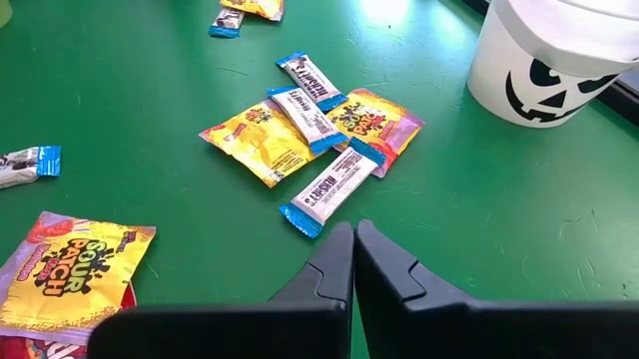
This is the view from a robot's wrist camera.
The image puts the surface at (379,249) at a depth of 8.0 cm.
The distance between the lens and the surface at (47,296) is 18.0 cm.
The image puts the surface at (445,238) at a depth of 22.9 cm.
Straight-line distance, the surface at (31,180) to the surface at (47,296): 10.1 cm.
